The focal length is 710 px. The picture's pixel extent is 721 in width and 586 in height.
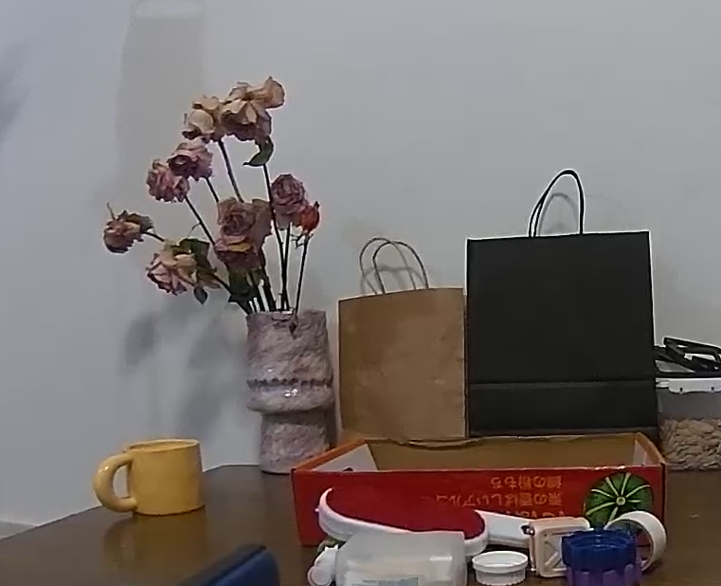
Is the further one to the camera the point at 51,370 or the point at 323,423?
the point at 51,370

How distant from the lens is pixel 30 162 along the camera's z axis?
140.3 cm

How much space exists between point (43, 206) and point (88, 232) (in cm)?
15.8

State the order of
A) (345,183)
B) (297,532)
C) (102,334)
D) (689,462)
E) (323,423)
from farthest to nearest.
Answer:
(102,334)
(345,183)
(323,423)
(689,462)
(297,532)

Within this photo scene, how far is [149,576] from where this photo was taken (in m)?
0.533

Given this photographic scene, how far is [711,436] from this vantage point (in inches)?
32.59

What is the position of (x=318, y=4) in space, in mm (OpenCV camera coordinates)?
(-93, -514, 1191)

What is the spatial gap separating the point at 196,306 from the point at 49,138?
1.807ft

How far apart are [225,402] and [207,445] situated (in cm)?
8.6

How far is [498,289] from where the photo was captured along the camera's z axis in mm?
937

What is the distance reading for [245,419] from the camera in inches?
46.26

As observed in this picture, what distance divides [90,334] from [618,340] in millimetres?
965

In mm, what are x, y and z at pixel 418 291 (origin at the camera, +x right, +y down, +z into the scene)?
(84, -2, 1032)

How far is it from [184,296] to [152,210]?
6.95 inches

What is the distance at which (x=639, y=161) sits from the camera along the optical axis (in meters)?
0.984

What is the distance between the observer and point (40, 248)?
1.370m

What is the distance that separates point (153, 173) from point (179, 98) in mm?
293

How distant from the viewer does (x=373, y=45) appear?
114.6 cm

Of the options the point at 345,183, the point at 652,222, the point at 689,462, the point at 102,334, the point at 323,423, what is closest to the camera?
the point at 689,462

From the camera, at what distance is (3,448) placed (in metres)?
1.382

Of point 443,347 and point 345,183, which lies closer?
point 443,347

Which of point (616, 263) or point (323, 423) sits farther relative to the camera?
point (323, 423)

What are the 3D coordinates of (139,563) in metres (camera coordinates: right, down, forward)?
(-0.205, 0.228, 0.573)
